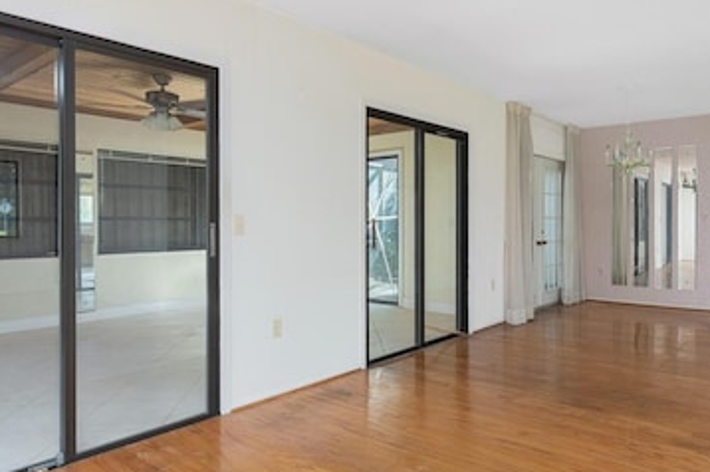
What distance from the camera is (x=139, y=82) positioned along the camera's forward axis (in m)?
3.16

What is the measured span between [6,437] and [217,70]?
2.31m

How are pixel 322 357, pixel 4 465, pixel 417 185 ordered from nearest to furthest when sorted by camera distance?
pixel 4 465
pixel 322 357
pixel 417 185

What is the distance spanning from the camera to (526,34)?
12.4 ft

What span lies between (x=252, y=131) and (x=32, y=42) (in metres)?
1.21

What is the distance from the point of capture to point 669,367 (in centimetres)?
409

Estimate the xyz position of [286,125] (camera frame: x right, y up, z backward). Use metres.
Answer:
(-0.45, 0.75, -3.61)

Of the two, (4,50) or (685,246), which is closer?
(4,50)

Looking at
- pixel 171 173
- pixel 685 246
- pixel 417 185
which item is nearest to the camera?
pixel 171 173

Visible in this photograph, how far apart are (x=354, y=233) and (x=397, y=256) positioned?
1679 millimetres

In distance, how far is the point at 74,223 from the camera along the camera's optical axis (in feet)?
8.99

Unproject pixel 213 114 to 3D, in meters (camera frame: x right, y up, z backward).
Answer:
(-0.85, 0.75, -3.25)

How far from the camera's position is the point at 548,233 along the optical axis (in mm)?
7232

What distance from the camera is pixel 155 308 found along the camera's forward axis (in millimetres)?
4096

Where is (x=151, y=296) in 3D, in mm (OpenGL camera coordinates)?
(-1424, -422, -3856)

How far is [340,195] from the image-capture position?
4030 millimetres

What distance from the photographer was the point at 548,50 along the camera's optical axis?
4.14m

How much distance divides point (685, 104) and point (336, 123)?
454cm

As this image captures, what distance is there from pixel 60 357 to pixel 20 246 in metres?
0.71

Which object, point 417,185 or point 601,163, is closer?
point 417,185

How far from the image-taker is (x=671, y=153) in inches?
268

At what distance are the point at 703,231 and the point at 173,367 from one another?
642 cm

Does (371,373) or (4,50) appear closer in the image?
(4,50)
